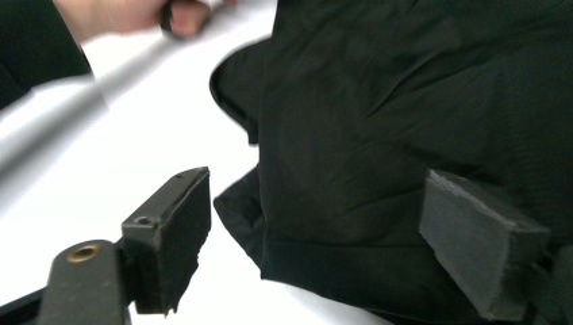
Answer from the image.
Question: Where along the depth axis is the folded hem seen at <331, 270>, counting from the camera (mm)? Number only.
Answer: 129

Question: I need to know which of pixel <507, 136> and pixel <307, 113> is farther from the camera.
Answer: pixel <307, 113>

Question: Pixel <242, 180> and pixel <38, 225>: which is further from the camera?
Answer: pixel <38, 225>

Question: Which object has the greater depth, pixel <262, 275> or pixel <535, 289>?
Answer: pixel <262, 275>

Question: For this image, determine the depth of pixel <354, 94>. Report lengths in mm. Number only.
Answer: 199

